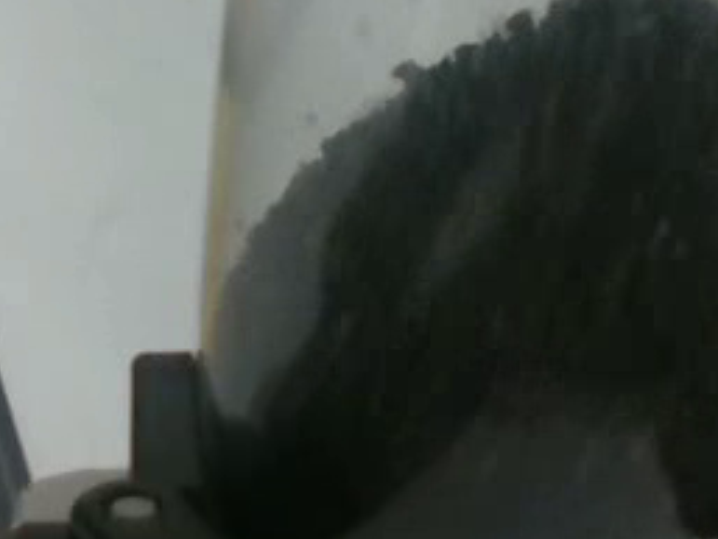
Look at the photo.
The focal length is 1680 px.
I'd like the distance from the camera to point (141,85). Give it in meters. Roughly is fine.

approx. 0.46 meters

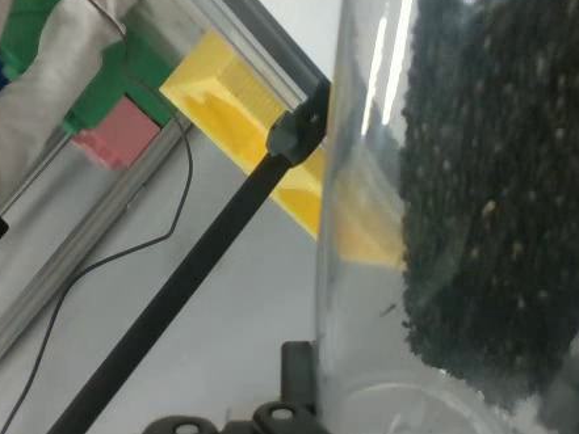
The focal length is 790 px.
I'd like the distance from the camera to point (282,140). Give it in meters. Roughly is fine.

approx. 0.61 meters

